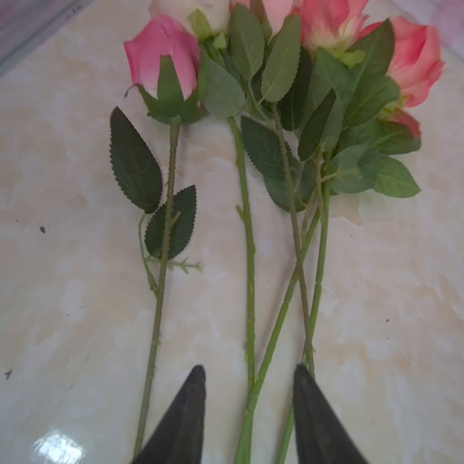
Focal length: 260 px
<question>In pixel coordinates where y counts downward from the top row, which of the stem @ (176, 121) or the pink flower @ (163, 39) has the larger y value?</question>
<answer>the stem</answer>
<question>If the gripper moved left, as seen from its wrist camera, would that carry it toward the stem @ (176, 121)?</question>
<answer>yes</answer>
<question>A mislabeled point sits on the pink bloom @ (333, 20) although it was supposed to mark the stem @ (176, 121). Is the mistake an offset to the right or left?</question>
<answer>right</answer>
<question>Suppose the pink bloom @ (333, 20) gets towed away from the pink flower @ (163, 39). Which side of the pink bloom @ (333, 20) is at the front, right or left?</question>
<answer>right</answer>
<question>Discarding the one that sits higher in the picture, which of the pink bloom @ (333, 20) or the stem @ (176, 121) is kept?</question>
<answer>the stem</answer>
